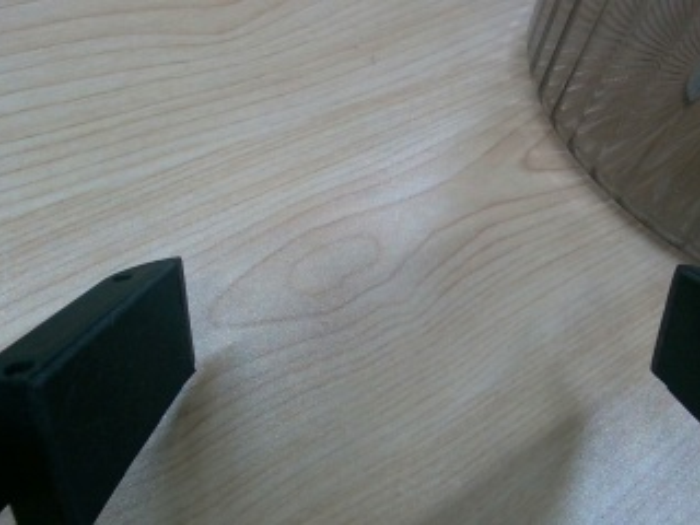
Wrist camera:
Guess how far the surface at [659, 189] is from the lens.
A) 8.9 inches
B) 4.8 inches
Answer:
B)
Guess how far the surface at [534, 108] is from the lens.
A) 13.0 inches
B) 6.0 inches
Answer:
B)
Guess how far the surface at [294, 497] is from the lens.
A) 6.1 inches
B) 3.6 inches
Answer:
B)
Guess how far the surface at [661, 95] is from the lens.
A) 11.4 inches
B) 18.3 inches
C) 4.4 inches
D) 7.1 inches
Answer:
C)
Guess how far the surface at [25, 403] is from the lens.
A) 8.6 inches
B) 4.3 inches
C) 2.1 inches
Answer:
C)
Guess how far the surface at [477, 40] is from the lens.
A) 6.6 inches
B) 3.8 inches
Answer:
A)
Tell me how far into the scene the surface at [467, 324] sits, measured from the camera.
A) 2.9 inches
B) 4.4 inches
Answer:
B)
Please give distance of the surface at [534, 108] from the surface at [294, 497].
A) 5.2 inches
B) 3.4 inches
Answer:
A)
